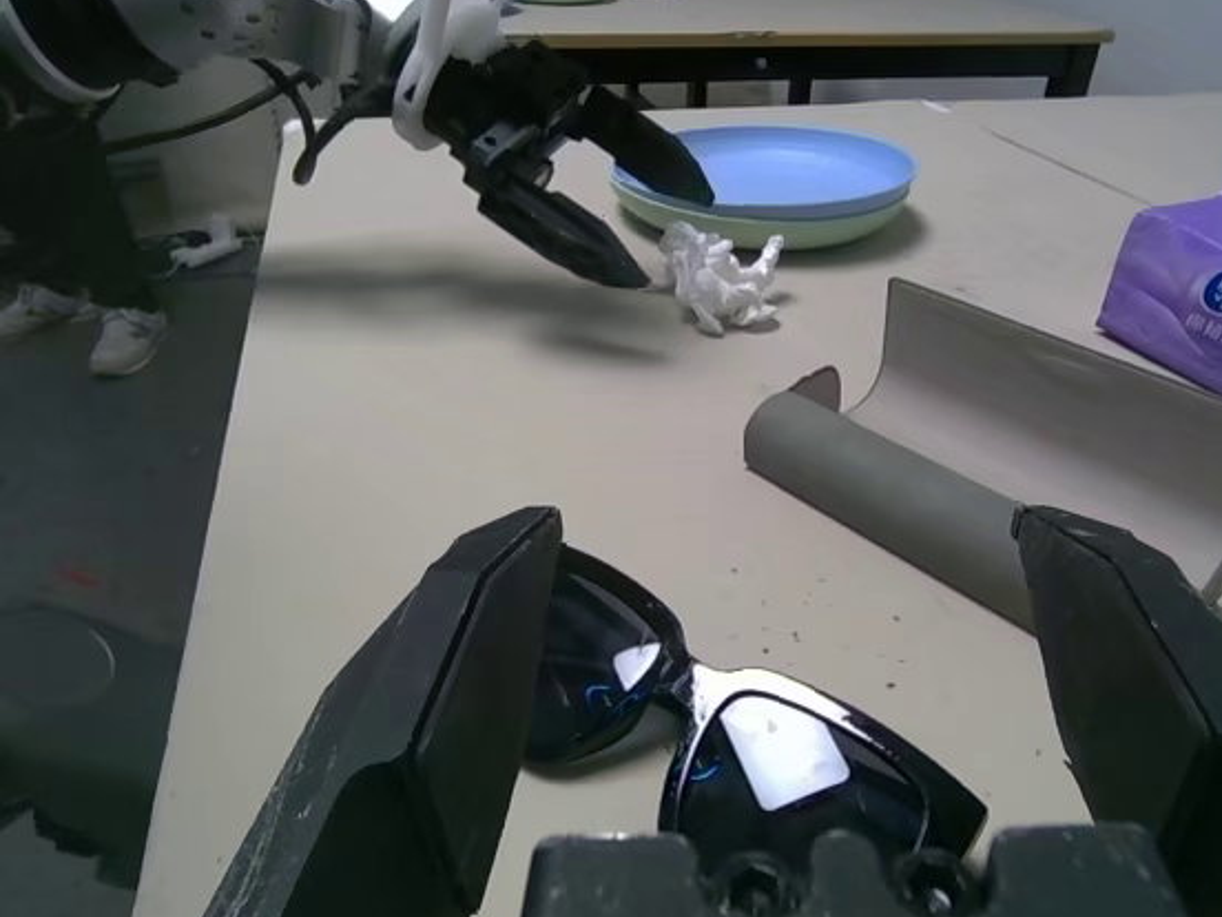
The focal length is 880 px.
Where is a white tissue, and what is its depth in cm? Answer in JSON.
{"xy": [725, 293], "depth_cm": 41.2}
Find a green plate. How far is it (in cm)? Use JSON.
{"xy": [873, 220], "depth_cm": 48.5}
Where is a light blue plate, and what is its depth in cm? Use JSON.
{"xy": [769, 171], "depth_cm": 58.6}
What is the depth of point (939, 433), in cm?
33.1
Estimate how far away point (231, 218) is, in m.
2.406
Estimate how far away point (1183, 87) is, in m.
1.772
